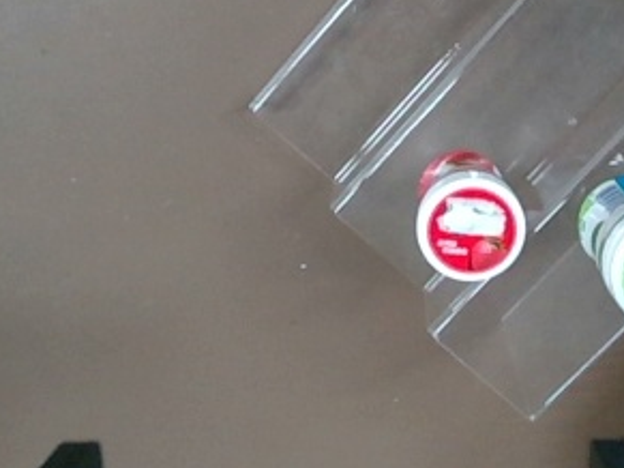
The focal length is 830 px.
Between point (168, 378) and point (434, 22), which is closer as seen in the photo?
point (434, 22)

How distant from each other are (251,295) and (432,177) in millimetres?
209

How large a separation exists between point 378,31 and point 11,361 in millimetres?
369

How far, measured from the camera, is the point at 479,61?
549 millimetres

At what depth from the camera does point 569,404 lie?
615mm

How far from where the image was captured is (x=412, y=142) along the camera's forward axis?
0.572 m

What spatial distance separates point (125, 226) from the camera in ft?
2.015

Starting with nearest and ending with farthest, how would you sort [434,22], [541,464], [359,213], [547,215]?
[547,215] < [434,22] < [359,213] < [541,464]

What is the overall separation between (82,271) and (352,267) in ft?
0.648

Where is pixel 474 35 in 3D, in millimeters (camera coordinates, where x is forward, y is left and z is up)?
(546, -111, 135)

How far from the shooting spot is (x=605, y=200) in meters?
0.397

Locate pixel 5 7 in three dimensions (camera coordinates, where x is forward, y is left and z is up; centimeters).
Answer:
(57.9, 20.9, 15.6)

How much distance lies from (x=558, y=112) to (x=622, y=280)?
0.231m

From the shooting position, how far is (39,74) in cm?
58.9

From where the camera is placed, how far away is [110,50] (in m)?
0.579

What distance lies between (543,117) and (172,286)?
0.294m

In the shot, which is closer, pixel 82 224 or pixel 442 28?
pixel 442 28

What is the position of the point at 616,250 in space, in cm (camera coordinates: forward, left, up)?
(34.7, -13.2, -0.7)

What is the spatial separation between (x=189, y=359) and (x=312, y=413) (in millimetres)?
100

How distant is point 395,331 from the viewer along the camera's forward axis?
0.614 meters

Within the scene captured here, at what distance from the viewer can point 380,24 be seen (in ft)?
1.811

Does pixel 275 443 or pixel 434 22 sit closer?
pixel 434 22

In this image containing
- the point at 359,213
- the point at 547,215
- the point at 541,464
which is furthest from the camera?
the point at 541,464
